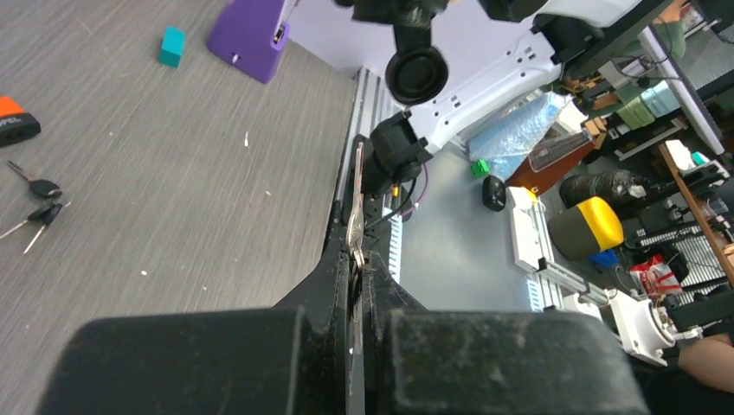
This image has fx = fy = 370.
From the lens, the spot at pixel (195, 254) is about 424 millimetres away.
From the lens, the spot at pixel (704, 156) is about 2418 millimetres away.
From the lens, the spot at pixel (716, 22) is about 694 millimetres away.
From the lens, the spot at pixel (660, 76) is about 798 millimetres away.
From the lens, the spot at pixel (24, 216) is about 348 millimetres away.
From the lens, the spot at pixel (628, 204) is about 2908 millimetres away.
